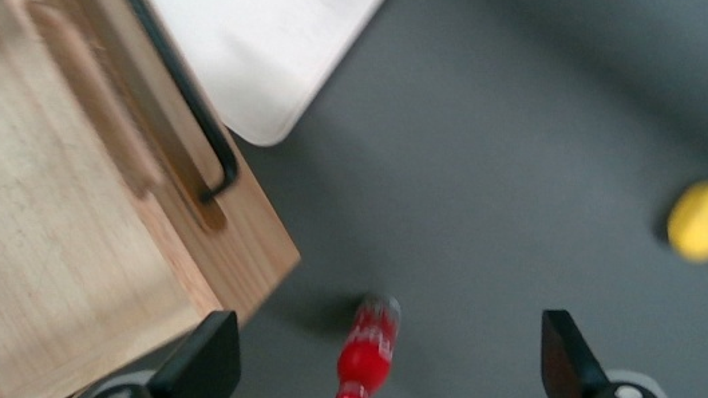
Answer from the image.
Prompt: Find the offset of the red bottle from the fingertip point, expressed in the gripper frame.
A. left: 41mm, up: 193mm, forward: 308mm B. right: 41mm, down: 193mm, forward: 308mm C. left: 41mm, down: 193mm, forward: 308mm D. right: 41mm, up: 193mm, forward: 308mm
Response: C

